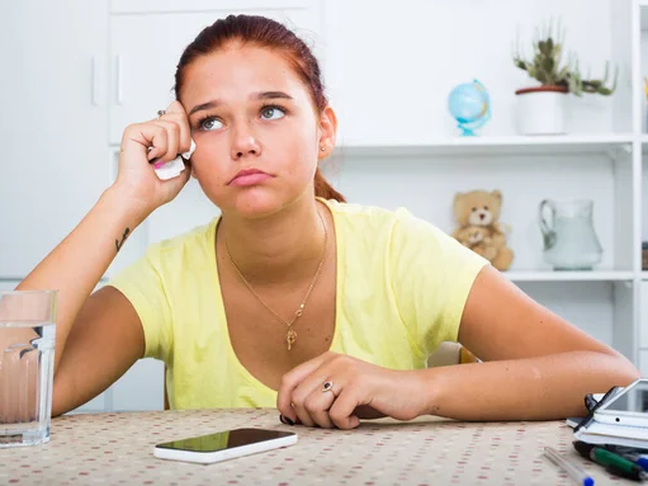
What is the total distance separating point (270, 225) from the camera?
1.45 metres

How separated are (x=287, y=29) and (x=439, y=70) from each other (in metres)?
1.72

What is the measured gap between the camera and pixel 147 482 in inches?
27.8

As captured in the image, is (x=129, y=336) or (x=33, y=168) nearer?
(x=129, y=336)

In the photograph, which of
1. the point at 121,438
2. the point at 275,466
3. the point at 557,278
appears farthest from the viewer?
the point at 557,278

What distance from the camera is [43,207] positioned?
9.99ft

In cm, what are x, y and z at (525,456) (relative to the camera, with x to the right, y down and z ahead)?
(17, 18, 81)

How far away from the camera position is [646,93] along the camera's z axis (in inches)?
117

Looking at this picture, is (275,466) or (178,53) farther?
(178,53)

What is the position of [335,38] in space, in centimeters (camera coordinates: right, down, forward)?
(4, -64, 299)

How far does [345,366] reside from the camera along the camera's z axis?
104cm

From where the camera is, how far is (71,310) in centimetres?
128

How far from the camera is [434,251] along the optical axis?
1.46 m

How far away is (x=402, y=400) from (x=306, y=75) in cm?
64

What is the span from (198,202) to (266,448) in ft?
7.69

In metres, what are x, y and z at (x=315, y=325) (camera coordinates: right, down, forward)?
(-0.01, 0.13, 1.52)

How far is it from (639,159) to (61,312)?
2.10m

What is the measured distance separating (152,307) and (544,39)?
2.06m

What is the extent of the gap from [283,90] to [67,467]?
2.49 feet

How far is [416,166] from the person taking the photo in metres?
3.22

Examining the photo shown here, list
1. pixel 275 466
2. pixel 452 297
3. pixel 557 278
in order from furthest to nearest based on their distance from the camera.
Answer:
1. pixel 557 278
2. pixel 452 297
3. pixel 275 466

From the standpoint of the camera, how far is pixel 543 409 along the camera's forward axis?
106 cm

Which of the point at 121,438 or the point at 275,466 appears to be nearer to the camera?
the point at 275,466
